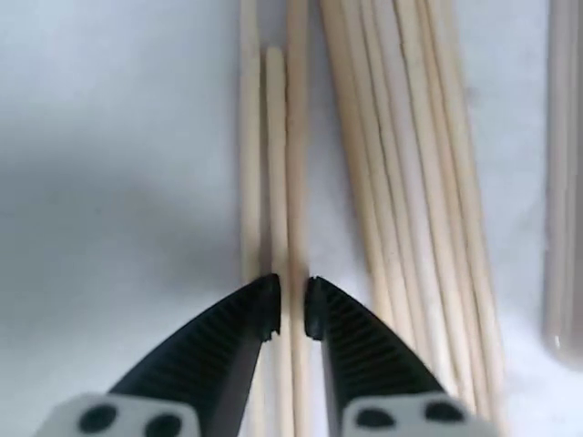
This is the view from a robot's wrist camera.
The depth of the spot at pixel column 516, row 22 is 6 inches.
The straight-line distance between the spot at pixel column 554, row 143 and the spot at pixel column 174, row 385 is 6 inches.
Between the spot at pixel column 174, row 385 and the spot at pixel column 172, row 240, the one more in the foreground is the spot at pixel column 174, row 385.
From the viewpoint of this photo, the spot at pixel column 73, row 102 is 5 inches away.
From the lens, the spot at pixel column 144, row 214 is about 5 inches away.
